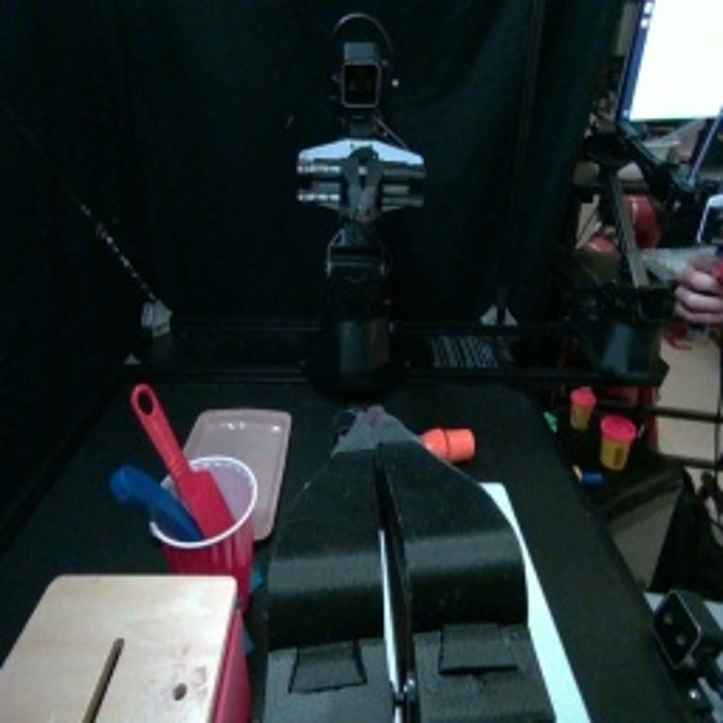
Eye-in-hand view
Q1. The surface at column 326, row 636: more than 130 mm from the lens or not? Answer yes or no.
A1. No.

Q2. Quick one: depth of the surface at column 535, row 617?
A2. Roughly 71 mm.

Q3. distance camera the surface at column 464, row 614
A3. Roughly 71 mm.

